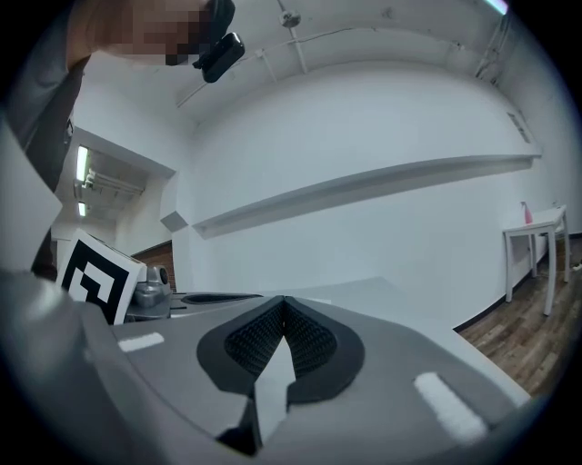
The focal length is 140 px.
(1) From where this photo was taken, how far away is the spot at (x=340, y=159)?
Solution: around 91cm
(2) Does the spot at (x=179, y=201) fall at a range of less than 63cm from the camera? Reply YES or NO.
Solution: NO
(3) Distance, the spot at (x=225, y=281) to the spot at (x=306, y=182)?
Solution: around 124cm
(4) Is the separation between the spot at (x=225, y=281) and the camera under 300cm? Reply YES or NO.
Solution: YES
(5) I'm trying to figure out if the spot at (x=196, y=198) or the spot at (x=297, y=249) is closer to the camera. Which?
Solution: the spot at (x=297, y=249)
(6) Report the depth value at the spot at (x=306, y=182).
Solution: around 97cm
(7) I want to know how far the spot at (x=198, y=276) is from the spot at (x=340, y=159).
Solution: around 170cm
